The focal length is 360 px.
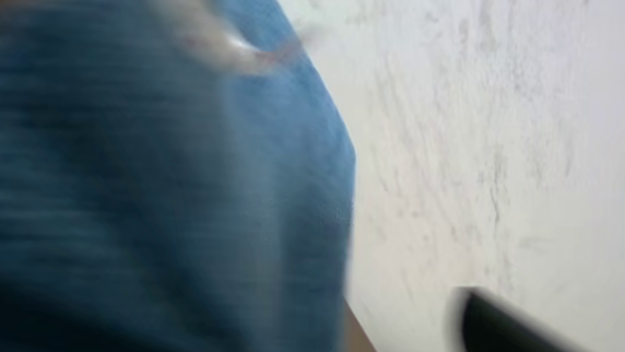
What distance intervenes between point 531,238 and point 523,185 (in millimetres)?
57

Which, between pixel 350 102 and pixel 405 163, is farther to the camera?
pixel 405 163

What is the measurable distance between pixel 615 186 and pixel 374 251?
0.184 meters

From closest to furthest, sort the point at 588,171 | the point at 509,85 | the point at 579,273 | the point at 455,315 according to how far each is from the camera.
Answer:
the point at 509,85 < the point at 588,171 < the point at 579,273 < the point at 455,315

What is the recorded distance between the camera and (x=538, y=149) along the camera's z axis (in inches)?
9.00

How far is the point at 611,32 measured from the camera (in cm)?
17.7

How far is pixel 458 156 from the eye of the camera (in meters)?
0.248

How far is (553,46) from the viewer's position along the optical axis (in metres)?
0.188

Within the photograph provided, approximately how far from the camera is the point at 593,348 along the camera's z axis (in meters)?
0.346

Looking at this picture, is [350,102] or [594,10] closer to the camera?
[594,10]

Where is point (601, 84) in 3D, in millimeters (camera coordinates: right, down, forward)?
(159, -50, 194)

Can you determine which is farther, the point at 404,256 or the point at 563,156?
the point at 404,256

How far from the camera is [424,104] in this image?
0.230 m

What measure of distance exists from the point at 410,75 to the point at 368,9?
47 mm

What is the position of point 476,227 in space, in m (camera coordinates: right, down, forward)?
(0.133, 0.042, 0.286)

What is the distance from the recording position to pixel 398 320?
0.399 meters

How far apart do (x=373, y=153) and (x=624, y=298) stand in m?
0.249

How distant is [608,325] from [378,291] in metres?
0.207

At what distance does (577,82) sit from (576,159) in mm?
55

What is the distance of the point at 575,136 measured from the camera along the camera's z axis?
0.709 ft

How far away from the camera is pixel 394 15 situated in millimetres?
200

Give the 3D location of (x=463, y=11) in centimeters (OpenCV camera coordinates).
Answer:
(8.1, -8.8, 18.9)

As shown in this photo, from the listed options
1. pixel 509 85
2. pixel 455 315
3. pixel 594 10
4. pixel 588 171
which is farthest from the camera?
pixel 455 315
